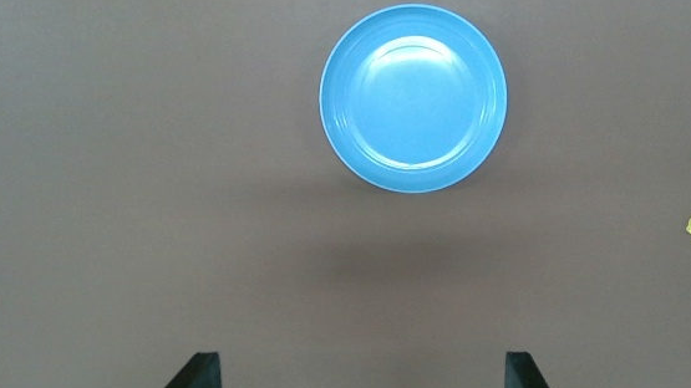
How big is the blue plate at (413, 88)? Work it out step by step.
Real size ≈ 19.7 cm
Edge pixels: (413, 5), (413, 192)
Apparent size = 192 − 5 = 187 px
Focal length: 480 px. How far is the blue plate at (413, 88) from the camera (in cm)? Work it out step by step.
Distance = focal length × real size ÷ apparent size = 480 × 19.7 ÷ 187 = 50.6 cm
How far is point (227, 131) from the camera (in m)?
0.541
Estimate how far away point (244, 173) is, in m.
0.552
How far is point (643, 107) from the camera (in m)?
0.530
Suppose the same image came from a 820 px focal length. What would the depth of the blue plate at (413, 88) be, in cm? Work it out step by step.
Distance = focal length × real size ÷ apparent size = 820 × 19.7 ÷ 187 = 86.4 cm
